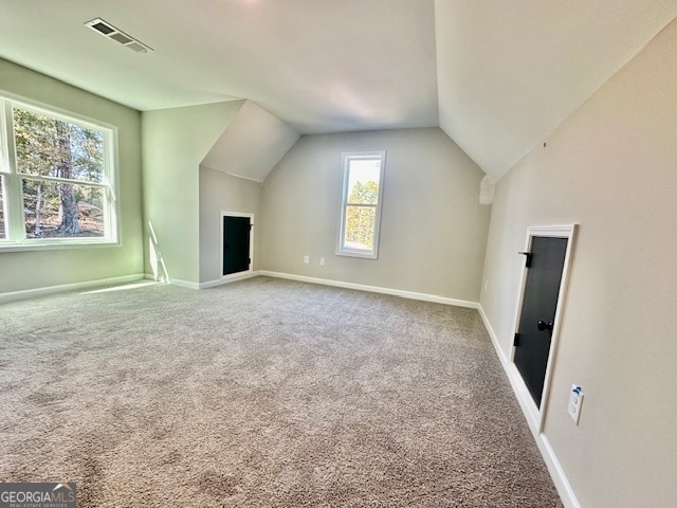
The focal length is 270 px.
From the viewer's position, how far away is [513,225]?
2566 mm

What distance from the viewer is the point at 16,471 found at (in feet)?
3.77

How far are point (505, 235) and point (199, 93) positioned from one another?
4011 mm

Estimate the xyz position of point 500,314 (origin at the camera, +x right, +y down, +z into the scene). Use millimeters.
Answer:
(1597, 598, 2656)

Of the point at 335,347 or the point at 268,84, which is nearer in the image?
the point at 335,347

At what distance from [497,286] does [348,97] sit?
8.88 ft

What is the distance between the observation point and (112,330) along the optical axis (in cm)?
256

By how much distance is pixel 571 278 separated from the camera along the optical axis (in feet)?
4.46

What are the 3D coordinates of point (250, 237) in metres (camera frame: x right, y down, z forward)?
(-1.65, -0.31, 5.04)

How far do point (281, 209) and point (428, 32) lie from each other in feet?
11.8

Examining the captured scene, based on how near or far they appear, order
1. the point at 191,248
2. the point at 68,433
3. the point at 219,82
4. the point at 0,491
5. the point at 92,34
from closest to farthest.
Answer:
the point at 0,491 < the point at 68,433 < the point at 92,34 < the point at 219,82 < the point at 191,248

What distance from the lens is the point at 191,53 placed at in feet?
8.23

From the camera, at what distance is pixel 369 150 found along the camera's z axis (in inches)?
171

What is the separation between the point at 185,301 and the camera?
3.55 meters

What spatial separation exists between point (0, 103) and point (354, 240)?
457 centimetres

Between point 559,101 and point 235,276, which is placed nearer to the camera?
point 559,101

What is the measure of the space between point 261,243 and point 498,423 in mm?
4581

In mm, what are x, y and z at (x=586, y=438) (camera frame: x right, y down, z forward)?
(998, 742, 1086)

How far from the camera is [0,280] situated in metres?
3.09

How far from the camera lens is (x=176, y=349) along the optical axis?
229 centimetres

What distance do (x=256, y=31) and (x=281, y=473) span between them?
290 cm

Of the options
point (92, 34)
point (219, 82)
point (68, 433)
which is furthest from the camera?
point (219, 82)

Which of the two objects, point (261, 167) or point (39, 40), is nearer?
point (39, 40)
